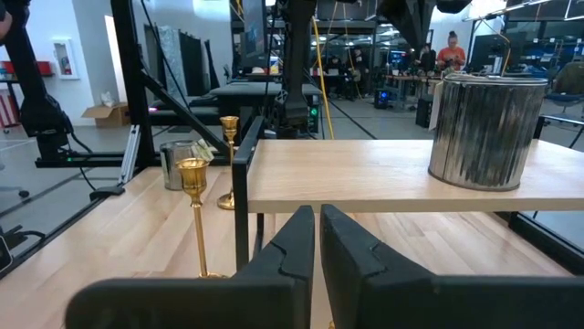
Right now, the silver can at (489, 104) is 20.4 cm from the gripper tips.
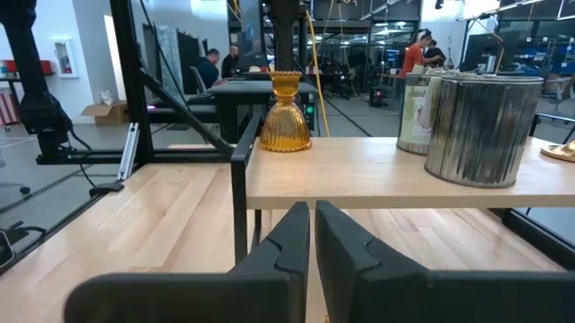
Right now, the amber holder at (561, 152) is 38.7 cm from the gripper tips.
